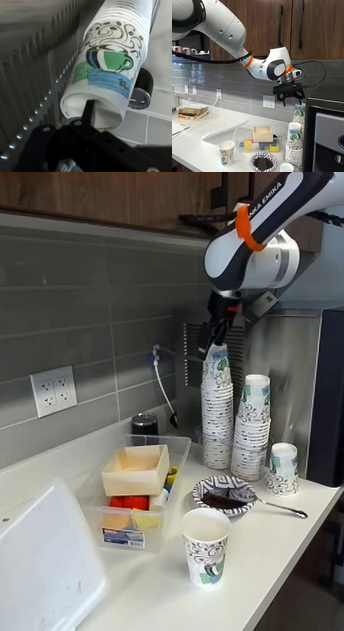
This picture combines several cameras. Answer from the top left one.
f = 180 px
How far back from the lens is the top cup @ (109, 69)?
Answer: about 0.162 m
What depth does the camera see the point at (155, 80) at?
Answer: about 0.538 m
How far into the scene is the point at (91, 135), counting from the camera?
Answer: about 0.098 m
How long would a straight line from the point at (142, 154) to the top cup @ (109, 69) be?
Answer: about 0.097 m
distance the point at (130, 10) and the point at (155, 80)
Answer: about 0.366 m
